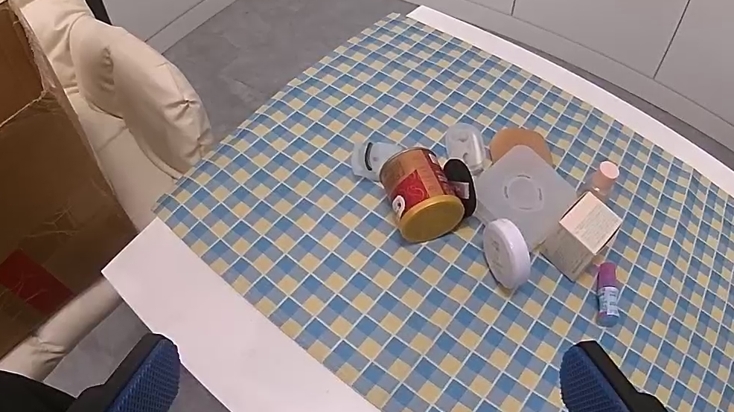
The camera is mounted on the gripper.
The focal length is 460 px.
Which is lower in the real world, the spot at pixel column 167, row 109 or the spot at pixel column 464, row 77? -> the spot at pixel column 464, row 77
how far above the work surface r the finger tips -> 22.0 centimeters
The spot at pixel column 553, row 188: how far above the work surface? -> 3.6 centimeters
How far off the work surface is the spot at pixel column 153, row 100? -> 4.7 centimeters
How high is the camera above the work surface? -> 34.8 centimeters
